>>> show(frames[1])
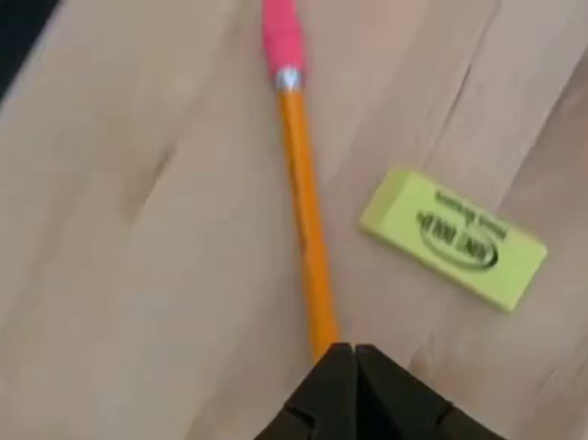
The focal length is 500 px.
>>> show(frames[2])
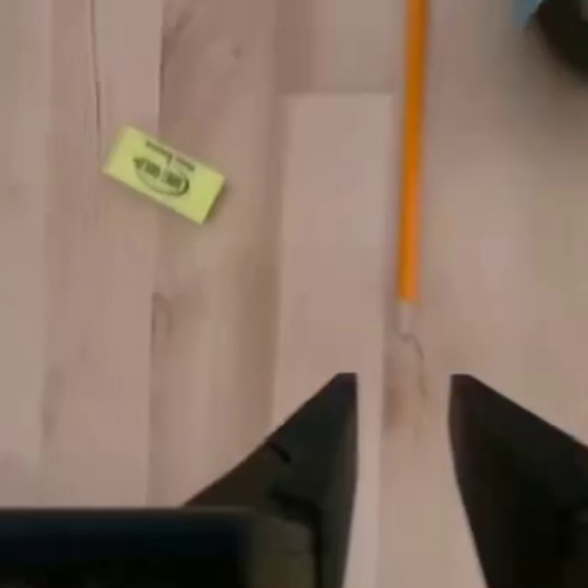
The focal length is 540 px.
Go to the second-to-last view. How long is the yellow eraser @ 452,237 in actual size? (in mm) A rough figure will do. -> 49 millimeters
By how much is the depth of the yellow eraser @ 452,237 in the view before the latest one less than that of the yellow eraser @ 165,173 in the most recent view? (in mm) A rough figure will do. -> 69 millimeters
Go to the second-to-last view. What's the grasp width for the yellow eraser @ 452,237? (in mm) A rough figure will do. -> 21 millimeters
